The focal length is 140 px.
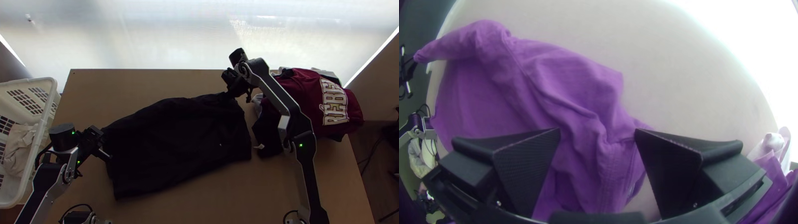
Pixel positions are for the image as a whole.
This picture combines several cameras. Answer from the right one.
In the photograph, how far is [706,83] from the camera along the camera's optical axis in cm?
13.9

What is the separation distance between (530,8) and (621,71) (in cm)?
19.1

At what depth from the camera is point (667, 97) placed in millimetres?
146

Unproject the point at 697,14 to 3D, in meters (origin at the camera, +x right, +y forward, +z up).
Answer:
(0.144, 0.147, 0.118)

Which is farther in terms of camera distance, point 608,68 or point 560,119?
point 608,68

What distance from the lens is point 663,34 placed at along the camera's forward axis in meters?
0.15

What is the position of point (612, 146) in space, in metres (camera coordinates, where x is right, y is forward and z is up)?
(0.012, 0.118, -0.044)

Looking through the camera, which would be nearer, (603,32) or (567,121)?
(567,121)

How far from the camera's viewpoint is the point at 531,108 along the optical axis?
13.5 centimetres

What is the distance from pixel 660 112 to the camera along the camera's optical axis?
0.14 metres

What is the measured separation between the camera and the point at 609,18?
16.5 cm

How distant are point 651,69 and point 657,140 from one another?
0.313ft

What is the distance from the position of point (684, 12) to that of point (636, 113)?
158mm

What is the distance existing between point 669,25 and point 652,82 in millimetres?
82

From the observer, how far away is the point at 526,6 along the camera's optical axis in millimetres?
193

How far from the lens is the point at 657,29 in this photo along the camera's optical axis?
0.507ft

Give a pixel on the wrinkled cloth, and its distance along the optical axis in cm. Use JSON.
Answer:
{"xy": [577, 112], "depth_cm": 12.8}
